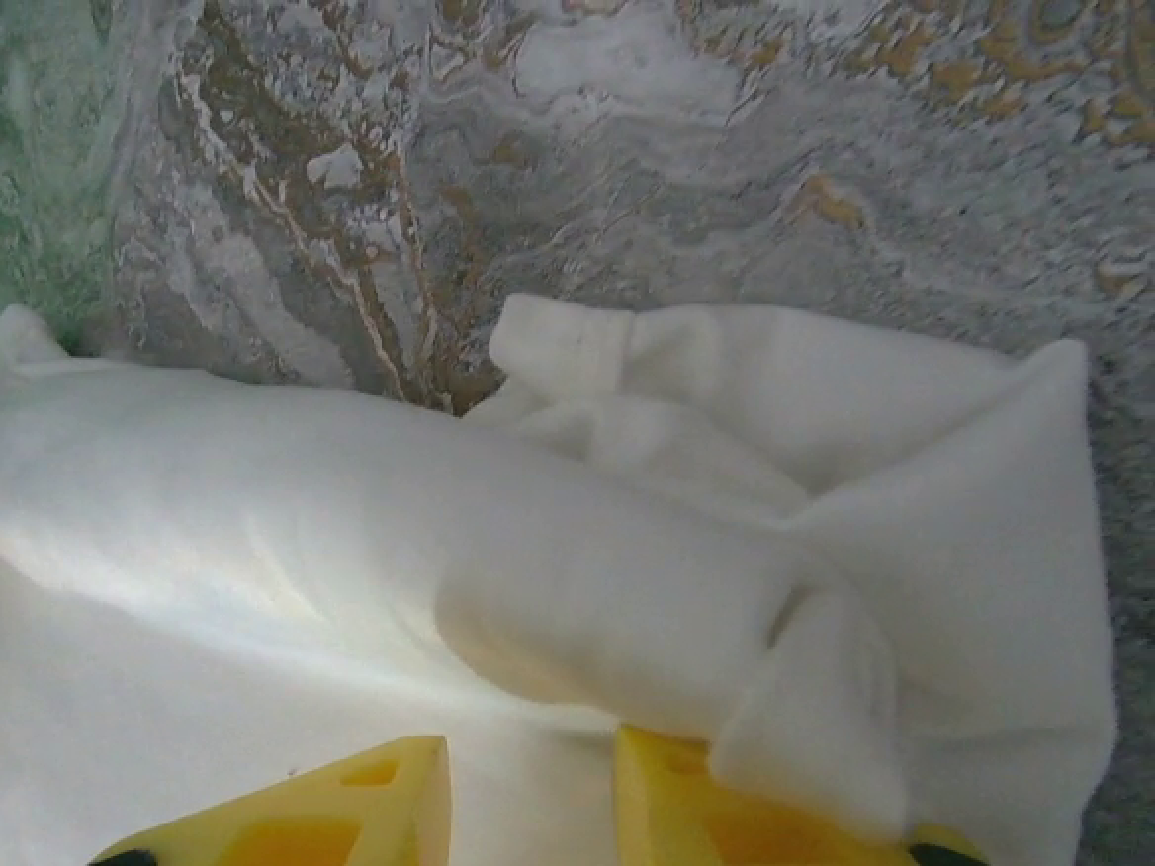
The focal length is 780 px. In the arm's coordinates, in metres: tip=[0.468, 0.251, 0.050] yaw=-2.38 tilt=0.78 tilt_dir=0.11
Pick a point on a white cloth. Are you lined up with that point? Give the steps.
White cloth: at (805, 548)
Where the gripper would land, going straight down: (599, 733)
Offset right in the image ≈ 0.028 m
Offset up in the image ≈ 0.027 m
Image right, in the arm's axes = (cos(yaw), sin(yaw)) = (cos(-2.38), sin(-2.38)) = (-0.724, -0.690)
Image up, in the arm's axes = (-sin(yaw), cos(yaw)) = (0.690, -0.724)
Move = offset right × image right + offset up × image up = 0.028 × (-0.724, -0.690) + 0.027 × (0.690, -0.724) = (-0.002, -0.039) m
New position = tip + move = (0.468, 0.251) + (-0.002, -0.039) = (0.466, 0.212) m
Distance to move = √((-0.002)² + (-0.039)²) = 0.039 m
Lined up (within 0.02 m)? 0.039 ≥ 0.02, so no
